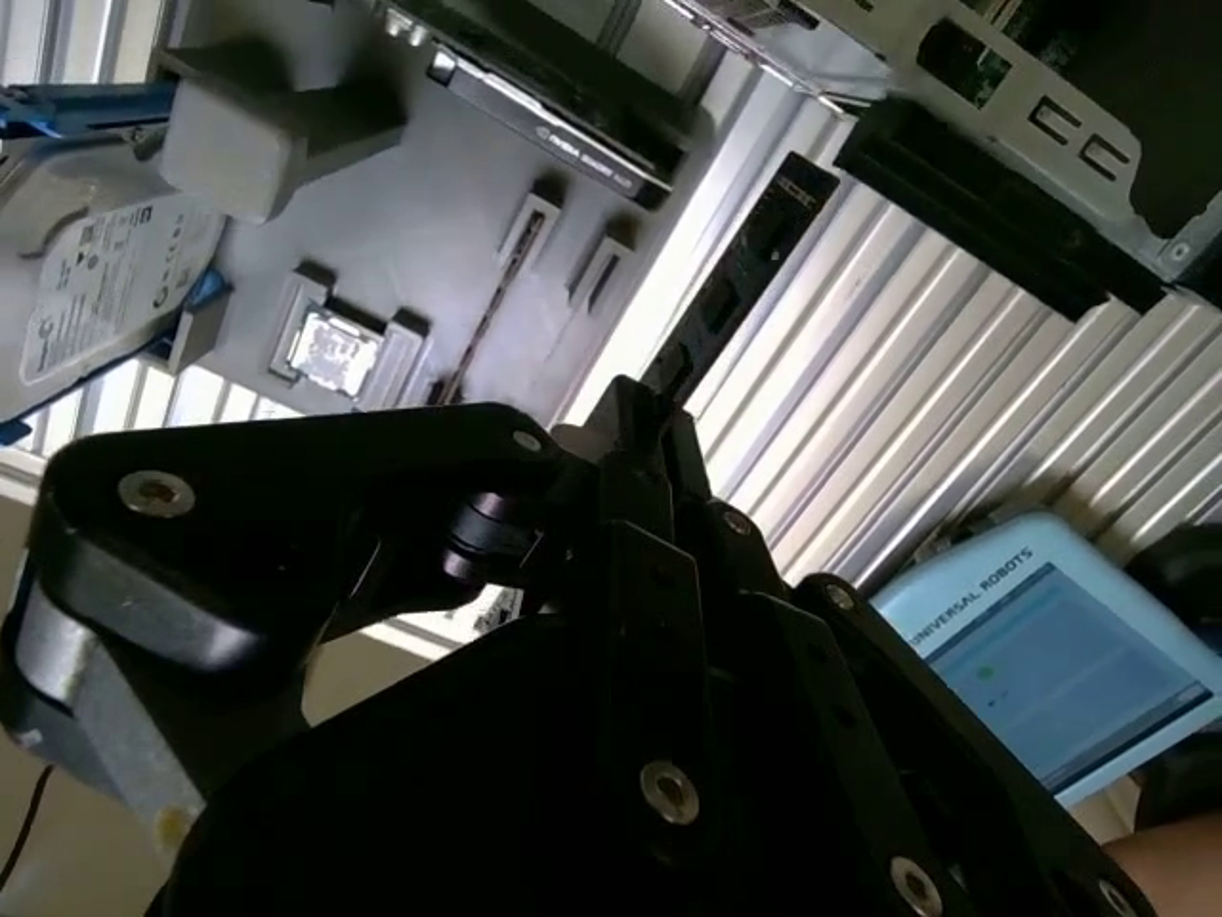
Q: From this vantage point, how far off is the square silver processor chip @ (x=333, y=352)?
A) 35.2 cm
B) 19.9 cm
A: A
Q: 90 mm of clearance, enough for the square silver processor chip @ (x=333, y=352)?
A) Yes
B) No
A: A
